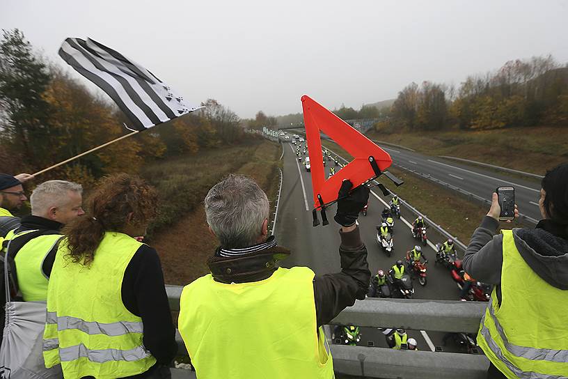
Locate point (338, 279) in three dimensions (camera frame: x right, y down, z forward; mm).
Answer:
(298, 491, 1421)

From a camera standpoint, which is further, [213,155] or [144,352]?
[213,155]

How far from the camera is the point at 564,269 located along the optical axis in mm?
1343

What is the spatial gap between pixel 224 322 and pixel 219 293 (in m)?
0.12

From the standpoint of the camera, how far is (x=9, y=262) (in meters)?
2.06

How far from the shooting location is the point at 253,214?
136 centimetres

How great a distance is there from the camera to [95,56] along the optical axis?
3.83 metres

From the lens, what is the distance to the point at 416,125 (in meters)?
17.8

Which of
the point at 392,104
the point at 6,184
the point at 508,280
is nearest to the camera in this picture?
the point at 508,280

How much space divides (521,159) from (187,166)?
39518 millimetres

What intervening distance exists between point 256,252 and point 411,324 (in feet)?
5.16

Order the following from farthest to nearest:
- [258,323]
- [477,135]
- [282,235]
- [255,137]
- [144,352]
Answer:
[255,137]
[477,135]
[282,235]
[144,352]
[258,323]

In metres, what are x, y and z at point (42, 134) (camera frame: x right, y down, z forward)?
(-14.02, -3.22, 15.17)

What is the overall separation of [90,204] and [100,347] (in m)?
1.00

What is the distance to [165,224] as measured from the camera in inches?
686

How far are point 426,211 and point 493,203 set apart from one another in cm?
1962

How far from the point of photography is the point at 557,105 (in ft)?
112

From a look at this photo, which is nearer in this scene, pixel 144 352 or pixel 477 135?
pixel 144 352

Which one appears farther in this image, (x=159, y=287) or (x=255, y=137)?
(x=255, y=137)

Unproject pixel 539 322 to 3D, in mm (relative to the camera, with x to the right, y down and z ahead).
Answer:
(1501, 784, 1535)

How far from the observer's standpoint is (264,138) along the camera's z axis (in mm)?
68250

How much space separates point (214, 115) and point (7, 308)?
5539cm

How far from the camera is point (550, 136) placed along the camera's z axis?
32344mm
